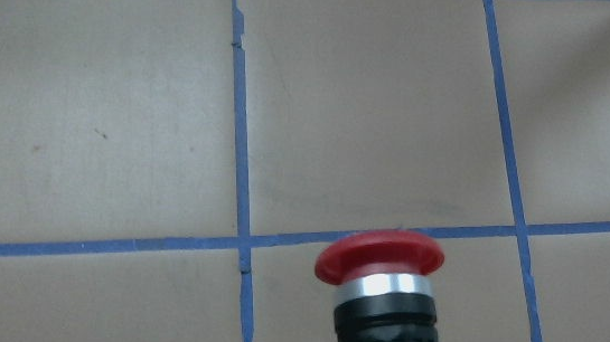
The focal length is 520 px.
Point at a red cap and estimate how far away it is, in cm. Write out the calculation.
Position in the image: (390, 250)
Endpoints: (317, 262), (440, 248)
Span in the image = √((440 − 317)² + (262 − 248)²) = 124 px
Physical span ≈ 3.9 cm
Depth = focal length × physical span ÷ span in the image = 520 × 3.9 ÷ 124 = 16.4 cm
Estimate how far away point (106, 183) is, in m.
0.418
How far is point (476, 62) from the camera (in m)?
0.494
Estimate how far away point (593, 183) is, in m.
0.484
